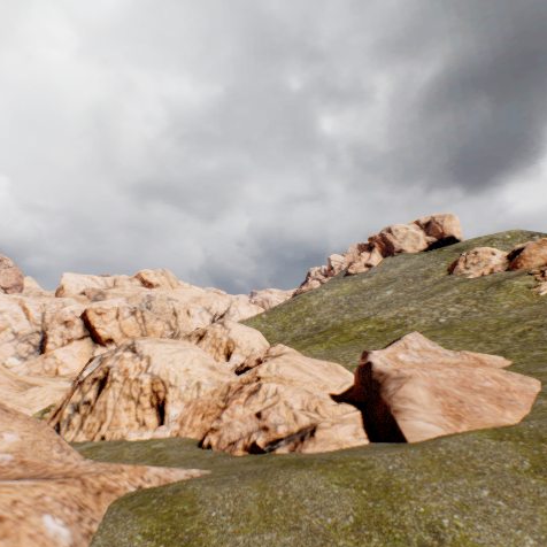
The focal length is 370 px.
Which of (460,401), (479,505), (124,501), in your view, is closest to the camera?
(479,505)

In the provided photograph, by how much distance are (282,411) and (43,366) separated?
6501cm

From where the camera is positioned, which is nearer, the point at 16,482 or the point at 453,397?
the point at 16,482

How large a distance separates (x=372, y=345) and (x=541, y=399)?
2427 centimetres

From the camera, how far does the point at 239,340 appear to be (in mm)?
36919

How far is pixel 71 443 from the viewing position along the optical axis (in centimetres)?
2022

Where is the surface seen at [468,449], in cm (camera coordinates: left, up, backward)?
(-339, -313, -702)

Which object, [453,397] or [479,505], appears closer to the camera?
[479,505]

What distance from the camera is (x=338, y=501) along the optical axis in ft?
19.1

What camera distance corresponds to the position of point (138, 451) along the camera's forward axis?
16.0 meters

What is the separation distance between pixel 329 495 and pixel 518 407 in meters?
8.48

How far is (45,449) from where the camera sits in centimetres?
1169

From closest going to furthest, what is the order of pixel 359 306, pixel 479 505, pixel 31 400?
pixel 479 505
pixel 31 400
pixel 359 306

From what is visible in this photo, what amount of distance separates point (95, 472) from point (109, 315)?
235 feet

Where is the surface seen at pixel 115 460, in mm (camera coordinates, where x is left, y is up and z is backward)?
(6628, -7794, -15018)

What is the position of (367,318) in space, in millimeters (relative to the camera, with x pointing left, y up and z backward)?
(-14400, -7278, -60224)

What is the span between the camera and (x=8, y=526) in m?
4.60

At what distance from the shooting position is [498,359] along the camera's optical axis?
73.8ft

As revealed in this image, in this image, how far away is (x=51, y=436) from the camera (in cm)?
1261

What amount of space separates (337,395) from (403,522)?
13.5 metres

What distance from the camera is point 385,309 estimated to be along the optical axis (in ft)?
226

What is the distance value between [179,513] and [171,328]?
246 ft

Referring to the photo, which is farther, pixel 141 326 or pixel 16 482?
pixel 141 326
